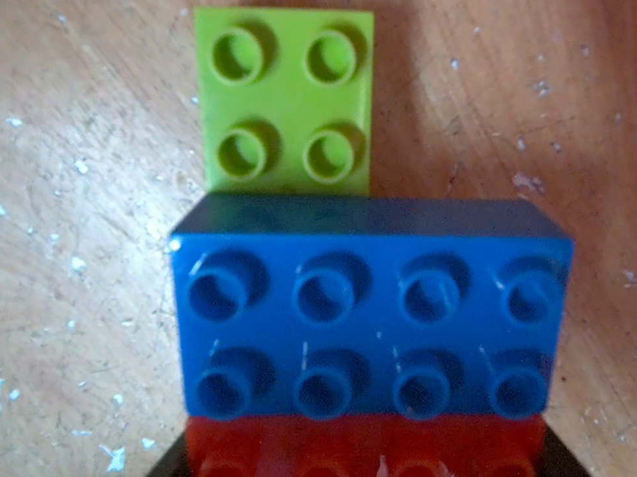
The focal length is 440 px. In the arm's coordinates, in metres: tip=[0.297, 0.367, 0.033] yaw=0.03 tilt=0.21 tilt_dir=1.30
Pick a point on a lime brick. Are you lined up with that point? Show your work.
Lime brick: pixel (281, 61)
Going straight down, the gripper lands at: (370, 445)
Offset right in the image ≈ -0.017 m
Offset up in the image ≈ 0.075 m
Image right, in the arm's axes = (cos(yaw), sin(yaw)) = (cos(0.03), sin(0.03)) = (1.000, 0.030)
Image up, in the arm's axes = (-sin(yaw), cos(yaw)) = (-0.030, 1.000)
Move = offset right × image right + offset up × image up = -0.017 × (1.000, 0.030) + 0.075 × (-0.030, 1.000) = (-0.019, 0.074) m
Goal = tip + move = (0.297, 0.367) + (-0.019, 0.074) = (0.278, 0.441) m
Length of the move = √((-0.019)² + 0.074²) = 0.076 m
Lined up (within 0.02 m)? 0.076 ≥ 0.02, so no
